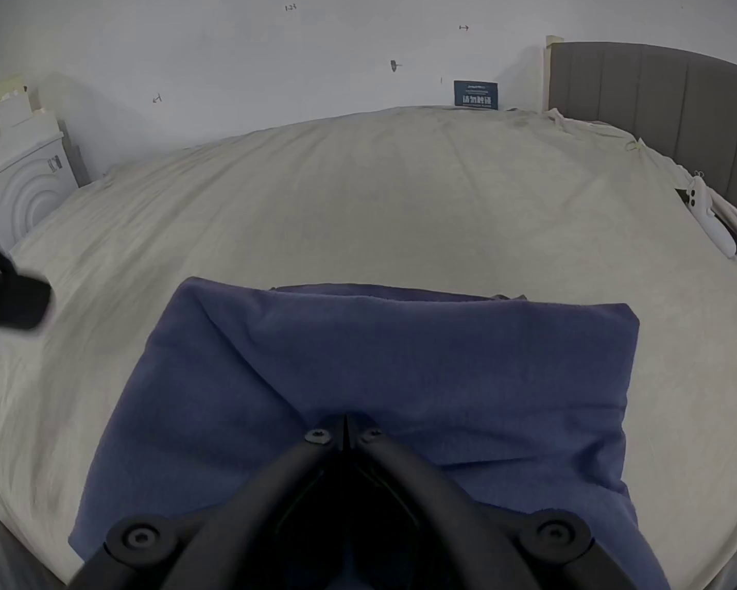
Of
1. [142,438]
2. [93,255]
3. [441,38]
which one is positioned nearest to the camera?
[142,438]

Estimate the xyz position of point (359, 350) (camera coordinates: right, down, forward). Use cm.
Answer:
(-0.4, 2.5, 12.9)

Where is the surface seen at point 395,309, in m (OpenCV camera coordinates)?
(0.013, 0.007, 0.137)

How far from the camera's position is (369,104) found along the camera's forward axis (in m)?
0.940

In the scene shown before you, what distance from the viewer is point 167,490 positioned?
9.4 centimetres

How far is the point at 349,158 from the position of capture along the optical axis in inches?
16.07

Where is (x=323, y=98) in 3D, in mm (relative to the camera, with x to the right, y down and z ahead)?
(-158, -728, 917)

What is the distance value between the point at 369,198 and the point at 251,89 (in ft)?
3.258

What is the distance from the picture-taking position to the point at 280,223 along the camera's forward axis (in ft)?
0.888

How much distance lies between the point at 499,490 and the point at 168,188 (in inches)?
23.64

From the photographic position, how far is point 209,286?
0.154 m

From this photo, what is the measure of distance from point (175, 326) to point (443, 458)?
0.153 meters

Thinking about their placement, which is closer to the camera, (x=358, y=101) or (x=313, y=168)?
(x=313, y=168)

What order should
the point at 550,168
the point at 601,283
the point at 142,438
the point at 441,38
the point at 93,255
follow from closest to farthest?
the point at 142,438
the point at 601,283
the point at 93,255
the point at 550,168
the point at 441,38

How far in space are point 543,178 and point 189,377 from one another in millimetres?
417

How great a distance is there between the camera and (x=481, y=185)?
0.305 m

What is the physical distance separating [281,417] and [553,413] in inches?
5.17

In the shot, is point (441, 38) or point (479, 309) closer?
point (479, 309)

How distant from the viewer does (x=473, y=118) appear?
2.075ft

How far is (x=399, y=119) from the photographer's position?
0.668 m

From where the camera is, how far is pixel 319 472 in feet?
0.231

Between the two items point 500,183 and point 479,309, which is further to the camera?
point 500,183

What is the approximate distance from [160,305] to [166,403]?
11.2cm
